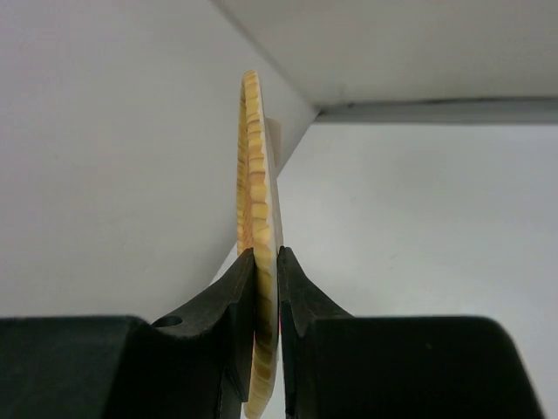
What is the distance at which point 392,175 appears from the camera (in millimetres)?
527

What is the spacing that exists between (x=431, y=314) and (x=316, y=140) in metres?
0.44

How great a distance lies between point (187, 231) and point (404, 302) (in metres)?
0.45

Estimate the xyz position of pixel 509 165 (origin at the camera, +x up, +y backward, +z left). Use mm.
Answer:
(56, -410, -276)

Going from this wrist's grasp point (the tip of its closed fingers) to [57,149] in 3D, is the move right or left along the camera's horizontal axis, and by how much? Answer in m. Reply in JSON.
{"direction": "left", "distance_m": 0.353}

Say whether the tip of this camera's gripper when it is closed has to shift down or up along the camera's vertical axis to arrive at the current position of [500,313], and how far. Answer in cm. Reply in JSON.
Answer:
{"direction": "down", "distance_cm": 8.1}

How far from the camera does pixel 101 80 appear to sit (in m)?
0.56

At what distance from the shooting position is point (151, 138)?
0.62m

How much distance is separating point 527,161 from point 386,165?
0.19 m

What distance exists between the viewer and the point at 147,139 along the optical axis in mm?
618

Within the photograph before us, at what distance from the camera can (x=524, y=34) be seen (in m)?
0.38

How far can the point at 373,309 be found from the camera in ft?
1.42

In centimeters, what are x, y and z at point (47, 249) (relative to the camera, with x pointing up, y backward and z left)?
(-6.2, -57.2, 39.1)

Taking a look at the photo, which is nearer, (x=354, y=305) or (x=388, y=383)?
(x=388, y=383)

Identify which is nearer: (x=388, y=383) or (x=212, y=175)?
(x=388, y=383)

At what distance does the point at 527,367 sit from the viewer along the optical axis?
0.977ft

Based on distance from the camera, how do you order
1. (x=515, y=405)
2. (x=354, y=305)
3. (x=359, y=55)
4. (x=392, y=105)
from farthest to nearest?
1. (x=392, y=105)
2. (x=359, y=55)
3. (x=354, y=305)
4. (x=515, y=405)

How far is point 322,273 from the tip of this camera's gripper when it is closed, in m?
0.38

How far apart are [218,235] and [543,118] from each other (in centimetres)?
57.8

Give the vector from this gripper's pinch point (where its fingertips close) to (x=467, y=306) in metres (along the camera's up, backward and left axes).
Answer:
(-0.081, -0.211, -0.203)

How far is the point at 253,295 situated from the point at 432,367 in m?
0.10

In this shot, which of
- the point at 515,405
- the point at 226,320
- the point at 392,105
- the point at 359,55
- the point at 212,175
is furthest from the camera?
the point at 212,175

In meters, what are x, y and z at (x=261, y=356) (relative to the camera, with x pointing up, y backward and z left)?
(-0.050, -0.118, 0.006)

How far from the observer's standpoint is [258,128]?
0.17 meters

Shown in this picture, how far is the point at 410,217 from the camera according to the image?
46.6cm

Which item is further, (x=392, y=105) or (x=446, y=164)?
(x=392, y=105)

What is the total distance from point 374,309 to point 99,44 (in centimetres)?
57.8
